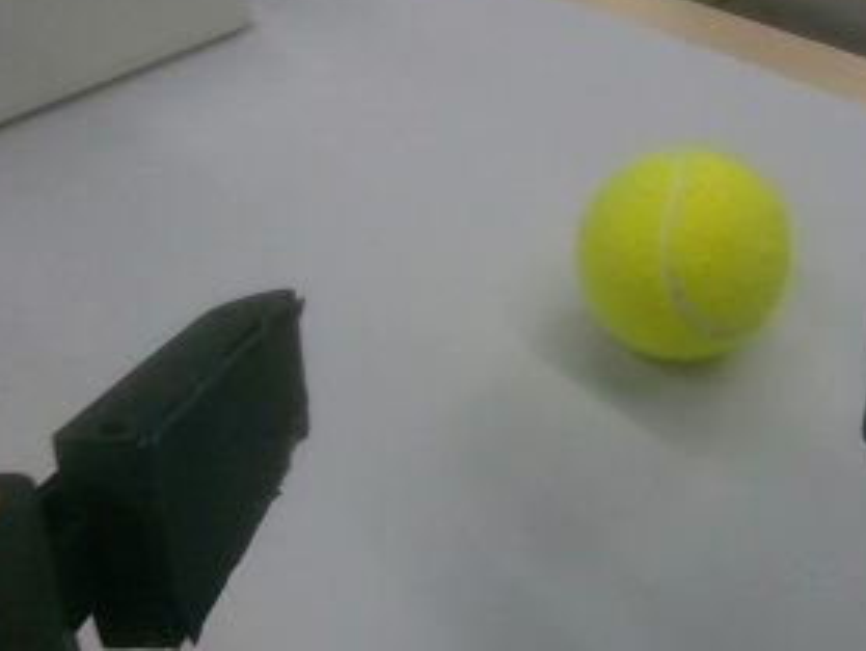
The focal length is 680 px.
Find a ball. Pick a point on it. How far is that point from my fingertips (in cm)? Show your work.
Where the fingertips would meet: at (575, 316), depth ≈ 11.2 cm
Ball: at (683, 250), depth ≈ 18.9 cm
Ahead = object depth - fingertip depth = 18.9 - 11.2 = 7.7 cm
Right of the fingertips ≈ 3.6 cm
Down from the fingertips ≈ -1.4 cm
Distance = √(ahead² + right² + down²) = √(7.7² + 3.6² + (-1.4)²) = 8.6 cm
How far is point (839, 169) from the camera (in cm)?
30.8
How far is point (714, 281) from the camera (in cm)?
18.9
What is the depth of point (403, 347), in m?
0.234
